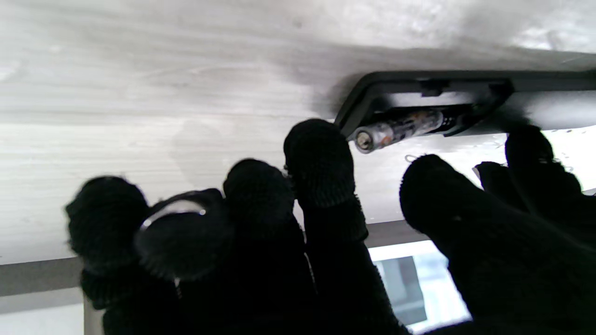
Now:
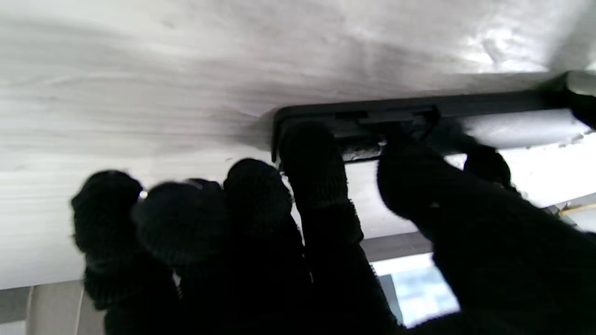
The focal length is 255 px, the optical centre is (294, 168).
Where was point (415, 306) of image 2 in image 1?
[436, 287]
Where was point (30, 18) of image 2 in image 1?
[202, 21]
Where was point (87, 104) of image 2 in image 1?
[211, 88]
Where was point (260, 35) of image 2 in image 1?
[365, 31]
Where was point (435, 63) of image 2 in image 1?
[501, 51]
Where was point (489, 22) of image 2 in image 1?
[555, 16]
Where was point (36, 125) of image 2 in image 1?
[166, 105]
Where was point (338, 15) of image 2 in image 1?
[431, 13]
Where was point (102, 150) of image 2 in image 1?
[204, 128]
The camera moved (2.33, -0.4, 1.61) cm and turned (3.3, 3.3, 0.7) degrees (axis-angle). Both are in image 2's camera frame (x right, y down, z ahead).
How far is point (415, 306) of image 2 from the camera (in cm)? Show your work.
Same point in image 1: (436, 287)
Lens distortion: small
With the camera's turn undone = (436, 287) rotated by (-3.3, -3.3, -0.7) degrees = (423, 300)
Disparity in x = 423 - 415 = 8 px, too small to triangulate
Depth ≈ 52.9 cm
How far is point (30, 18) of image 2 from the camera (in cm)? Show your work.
Same point in image 1: (202, 21)
Lens distortion: too large to triangulate
Depth ≈ 4.7 cm
